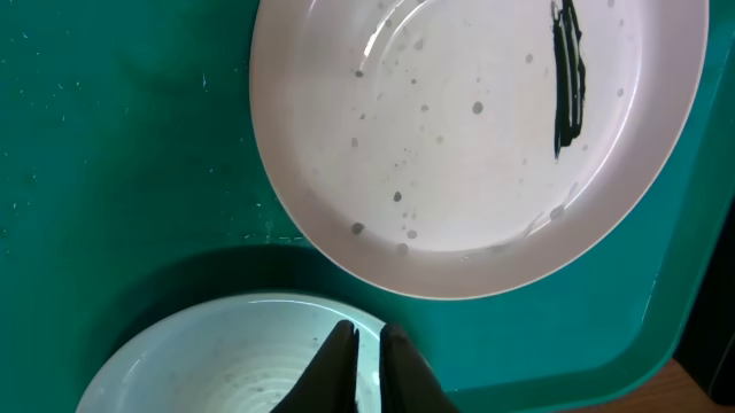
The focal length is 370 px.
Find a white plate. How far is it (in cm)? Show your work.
Location: (459, 150)
Endpoints: (258, 149), (672, 149)
Apparent size = 672 − 258 = 414 px
True size ≈ 18.3 cm
Depth = focal length × true size / apparent size = 370 × 18.3 / 414 = 16.4 cm
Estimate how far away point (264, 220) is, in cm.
17.3
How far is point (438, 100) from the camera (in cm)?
16.0
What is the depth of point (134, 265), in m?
0.171
